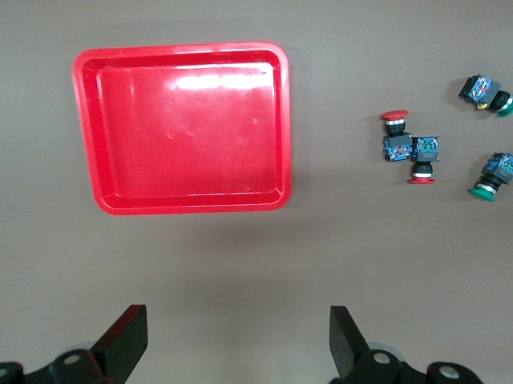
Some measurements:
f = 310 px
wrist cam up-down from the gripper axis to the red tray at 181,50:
up: 25.2 centimetres
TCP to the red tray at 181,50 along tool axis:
32.1 centimetres
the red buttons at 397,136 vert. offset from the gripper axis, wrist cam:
up: 12.7 centimetres
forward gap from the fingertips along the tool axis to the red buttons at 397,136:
34.1 centimetres
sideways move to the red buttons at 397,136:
right: 23.0 centimetres
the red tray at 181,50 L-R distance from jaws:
left: 10.6 centimetres
